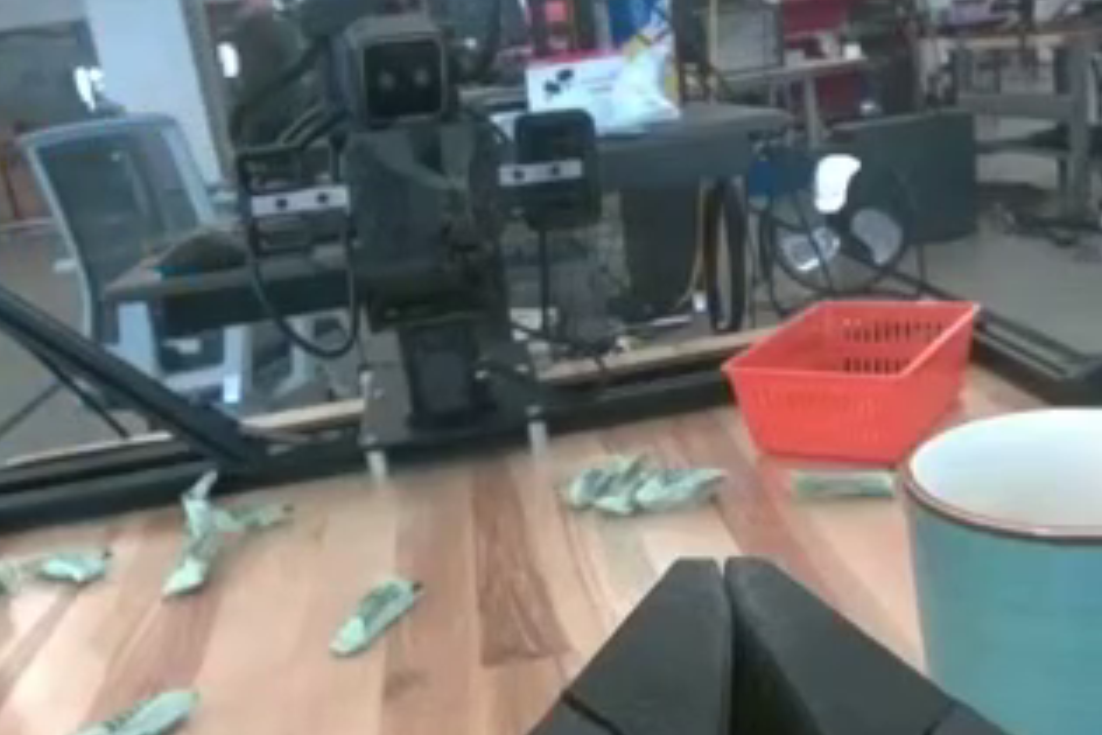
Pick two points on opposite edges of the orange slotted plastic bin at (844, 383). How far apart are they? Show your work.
Actual size ≈ 13.2 cm
Edges: (732, 383), (956, 383)
Size in pixels = 956 - 732 = 224 px
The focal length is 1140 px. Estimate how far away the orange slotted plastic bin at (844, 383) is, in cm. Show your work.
Distance = focal length · actual size / size in pixels = 1140 · 13.2 / 224 = 67.2 cm
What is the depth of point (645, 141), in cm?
126.4
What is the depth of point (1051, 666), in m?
0.29
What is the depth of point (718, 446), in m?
0.71
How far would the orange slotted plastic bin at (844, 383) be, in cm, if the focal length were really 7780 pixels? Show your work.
Distance = focal length · actual size / size in pixels = 7780 · 13.2 / 224 = 458.5 cm
